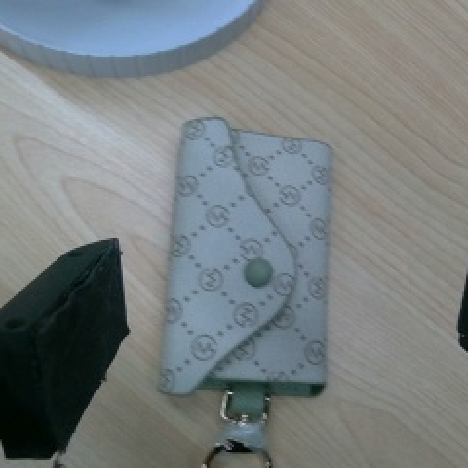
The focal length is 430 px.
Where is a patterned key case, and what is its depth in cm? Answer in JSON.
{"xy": [244, 328], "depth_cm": 15.1}
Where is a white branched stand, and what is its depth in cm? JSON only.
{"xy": [92, 38], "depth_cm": 18.4}
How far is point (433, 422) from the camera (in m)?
0.178
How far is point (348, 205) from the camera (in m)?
0.197
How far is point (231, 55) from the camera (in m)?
0.207
